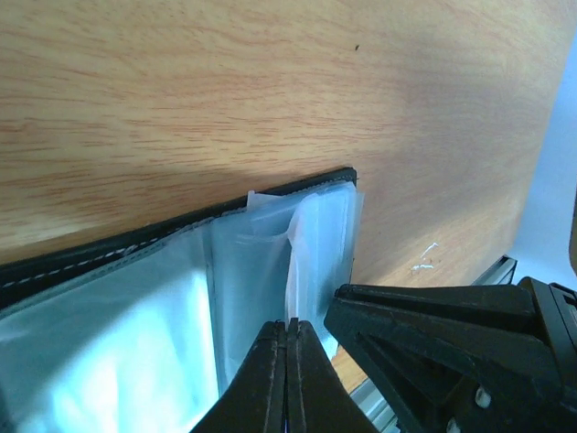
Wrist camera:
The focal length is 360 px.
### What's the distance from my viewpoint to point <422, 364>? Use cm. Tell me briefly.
From the lens, point <422, 364> is about 15.8 centimeters away.

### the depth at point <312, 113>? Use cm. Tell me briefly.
The camera sees point <312, 113> at a depth of 14.0 centimeters.

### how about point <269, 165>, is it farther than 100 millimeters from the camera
Yes.

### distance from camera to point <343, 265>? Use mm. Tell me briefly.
Measured from the camera, point <343, 265> is 162 millimeters away.

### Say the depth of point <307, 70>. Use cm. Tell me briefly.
The estimated depth of point <307, 70> from the camera is 13.2 centimeters.

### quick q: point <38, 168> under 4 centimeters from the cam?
No.

